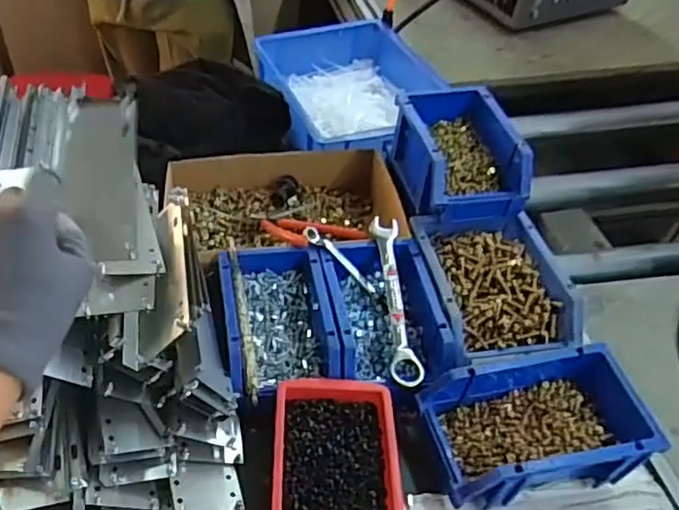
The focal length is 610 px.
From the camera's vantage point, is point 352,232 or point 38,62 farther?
point 38,62

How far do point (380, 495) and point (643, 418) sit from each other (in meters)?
0.22

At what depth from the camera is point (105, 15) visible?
1.40 metres

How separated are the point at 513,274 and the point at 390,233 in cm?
12.5

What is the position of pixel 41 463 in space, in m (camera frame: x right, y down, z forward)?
(-0.237, 0.165, 0.437)

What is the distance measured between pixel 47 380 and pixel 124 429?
7.8 cm

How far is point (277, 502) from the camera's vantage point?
44.6cm

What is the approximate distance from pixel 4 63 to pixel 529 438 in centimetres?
170.5

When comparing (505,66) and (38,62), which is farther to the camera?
(38,62)

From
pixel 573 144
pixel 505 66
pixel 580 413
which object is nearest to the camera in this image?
pixel 580 413

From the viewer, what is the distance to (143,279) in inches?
19.41

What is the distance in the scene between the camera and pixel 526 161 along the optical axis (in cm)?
68.1

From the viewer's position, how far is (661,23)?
54.36 inches

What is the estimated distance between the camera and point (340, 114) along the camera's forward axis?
0.89 metres

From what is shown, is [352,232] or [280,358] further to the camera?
[352,232]

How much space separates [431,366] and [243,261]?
213 mm

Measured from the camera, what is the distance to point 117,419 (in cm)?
48.7

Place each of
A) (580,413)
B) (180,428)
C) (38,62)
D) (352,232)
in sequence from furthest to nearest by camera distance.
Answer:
1. (38,62)
2. (352,232)
3. (580,413)
4. (180,428)

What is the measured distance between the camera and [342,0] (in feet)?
4.79

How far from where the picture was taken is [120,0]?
4.505ft

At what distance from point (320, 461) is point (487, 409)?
0.530ft

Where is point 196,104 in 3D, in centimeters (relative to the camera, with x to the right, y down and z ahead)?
(-19.3, -19.5, 82.5)

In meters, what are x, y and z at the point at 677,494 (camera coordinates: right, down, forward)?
(0.296, 0.218, 0.589)
